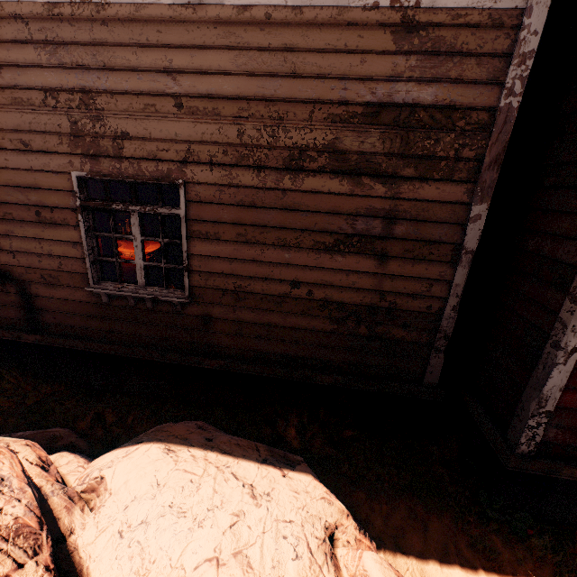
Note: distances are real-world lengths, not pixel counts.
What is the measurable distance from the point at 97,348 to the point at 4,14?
12.9ft

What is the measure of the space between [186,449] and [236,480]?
2.10ft

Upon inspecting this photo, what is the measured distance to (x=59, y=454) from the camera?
3.01 m

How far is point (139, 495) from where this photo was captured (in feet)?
7.56

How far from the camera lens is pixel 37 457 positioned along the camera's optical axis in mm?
2572

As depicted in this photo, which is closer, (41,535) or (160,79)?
(41,535)

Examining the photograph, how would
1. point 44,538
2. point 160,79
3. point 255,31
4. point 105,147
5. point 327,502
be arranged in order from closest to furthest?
point 44,538, point 327,502, point 255,31, point 160,79, point 105,147

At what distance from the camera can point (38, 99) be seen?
10.8ft

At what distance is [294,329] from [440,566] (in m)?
2.78

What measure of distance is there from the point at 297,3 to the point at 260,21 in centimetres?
37

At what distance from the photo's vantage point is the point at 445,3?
255 centimetres

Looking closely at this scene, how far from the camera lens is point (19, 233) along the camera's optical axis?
3863 mm

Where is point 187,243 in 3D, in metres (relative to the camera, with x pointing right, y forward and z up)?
(-1.26, 3.61, 0.56)

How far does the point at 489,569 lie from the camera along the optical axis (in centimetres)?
284

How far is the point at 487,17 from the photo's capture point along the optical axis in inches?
100

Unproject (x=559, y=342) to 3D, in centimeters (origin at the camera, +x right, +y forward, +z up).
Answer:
(236, 252, -47)

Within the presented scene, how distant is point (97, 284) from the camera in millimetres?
3959

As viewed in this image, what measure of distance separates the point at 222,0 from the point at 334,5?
1073mm

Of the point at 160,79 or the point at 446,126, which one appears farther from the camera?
the point at 160,79

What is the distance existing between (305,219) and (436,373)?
8.50 ft

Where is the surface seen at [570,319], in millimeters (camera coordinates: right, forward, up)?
(2380, 2438, -263)

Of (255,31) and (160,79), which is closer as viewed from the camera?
(255,31)

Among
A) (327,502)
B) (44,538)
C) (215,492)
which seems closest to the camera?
(44,538)
